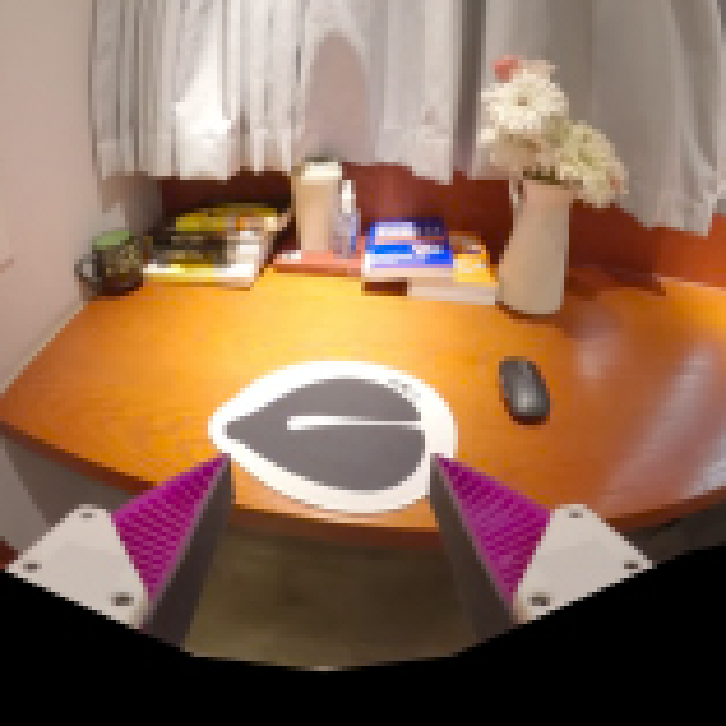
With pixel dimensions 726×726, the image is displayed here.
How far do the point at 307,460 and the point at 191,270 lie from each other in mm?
439

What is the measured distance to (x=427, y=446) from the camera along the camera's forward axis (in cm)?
41.9

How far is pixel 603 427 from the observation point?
43.6 cm

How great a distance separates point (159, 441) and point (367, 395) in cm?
24.3

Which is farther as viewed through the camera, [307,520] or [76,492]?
[76,492]

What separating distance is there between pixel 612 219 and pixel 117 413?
97.1cm

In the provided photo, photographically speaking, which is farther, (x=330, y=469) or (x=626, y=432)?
(x=626, y=432)

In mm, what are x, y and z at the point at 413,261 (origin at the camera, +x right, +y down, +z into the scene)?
(83, -161, 633)

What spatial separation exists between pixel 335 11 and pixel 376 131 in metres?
0.246

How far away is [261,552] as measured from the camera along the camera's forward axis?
1.084 meters

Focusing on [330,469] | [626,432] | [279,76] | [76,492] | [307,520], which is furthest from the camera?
[76,492]

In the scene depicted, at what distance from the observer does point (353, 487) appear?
378 millimetres

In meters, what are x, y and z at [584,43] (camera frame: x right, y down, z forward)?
(0.446, -0.564, 0.483)

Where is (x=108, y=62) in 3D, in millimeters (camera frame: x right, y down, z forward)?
(-426, -496, 434)

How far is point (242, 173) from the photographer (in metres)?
0.743

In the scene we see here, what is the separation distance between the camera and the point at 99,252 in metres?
0.558

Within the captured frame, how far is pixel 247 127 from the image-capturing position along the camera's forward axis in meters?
0.516

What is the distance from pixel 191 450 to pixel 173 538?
0.329 meters

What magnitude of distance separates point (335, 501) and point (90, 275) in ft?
1.844

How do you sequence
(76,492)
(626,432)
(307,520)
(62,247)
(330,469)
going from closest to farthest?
(307,520) < (330,469) < (626,432) < (62,247) < (76,492)

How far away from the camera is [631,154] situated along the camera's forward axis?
1.730 ft

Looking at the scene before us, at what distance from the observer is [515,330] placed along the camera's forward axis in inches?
23.29

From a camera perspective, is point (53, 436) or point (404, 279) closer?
point (53, 436)
